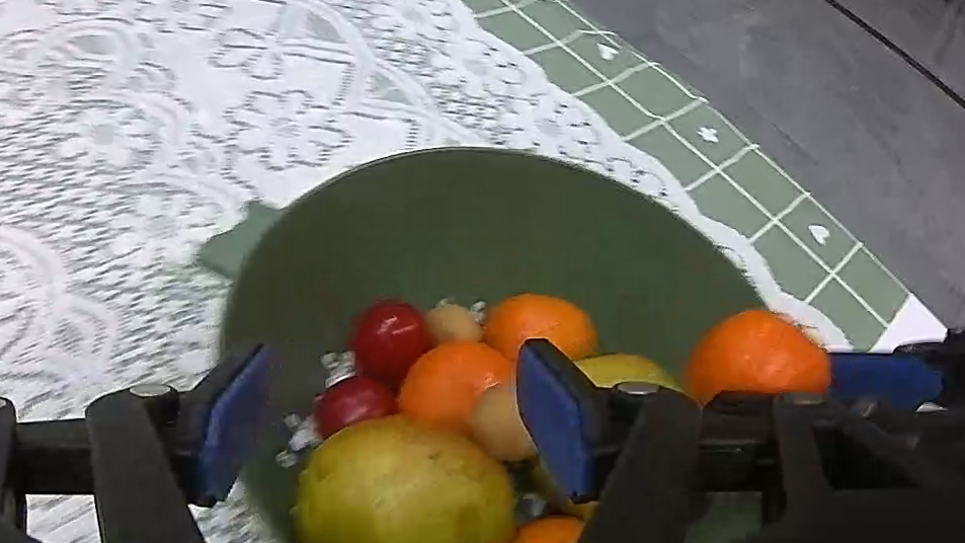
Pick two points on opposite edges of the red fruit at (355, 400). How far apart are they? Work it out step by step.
Physical size ≈ 2.9 cm
Opposite edges: (313, 416), (388, 389)
Apparent size = √((388 − 313)² + (416 − 389)²) = 80 px
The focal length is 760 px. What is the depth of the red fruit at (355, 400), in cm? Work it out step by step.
Distance from the camera = focal length × physical size / apparent size = 760 × 2.9 / 80 = 27.6 cm
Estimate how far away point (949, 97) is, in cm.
159.9
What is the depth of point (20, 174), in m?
0.353
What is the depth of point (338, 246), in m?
0.278
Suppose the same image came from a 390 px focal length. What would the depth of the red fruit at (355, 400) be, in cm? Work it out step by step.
Distance from the camera = focal length × physical size / apparent size = 390 × 2.9 / 80 = 14.1 cm
